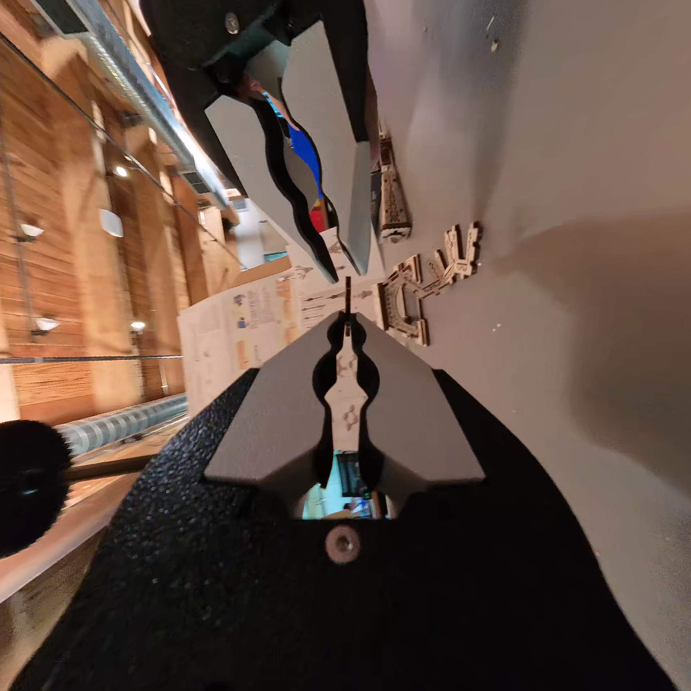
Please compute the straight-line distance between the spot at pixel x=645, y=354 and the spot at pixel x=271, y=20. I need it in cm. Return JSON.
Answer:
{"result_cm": 17}
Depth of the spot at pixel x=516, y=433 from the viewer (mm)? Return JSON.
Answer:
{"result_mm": 152}
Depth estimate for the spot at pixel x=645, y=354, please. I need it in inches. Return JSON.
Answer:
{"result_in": 3}
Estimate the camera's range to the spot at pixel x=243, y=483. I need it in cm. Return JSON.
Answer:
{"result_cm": 6}
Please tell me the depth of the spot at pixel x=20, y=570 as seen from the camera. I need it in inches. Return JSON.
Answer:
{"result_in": 53}
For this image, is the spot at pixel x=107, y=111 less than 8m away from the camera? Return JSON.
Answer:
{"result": true}
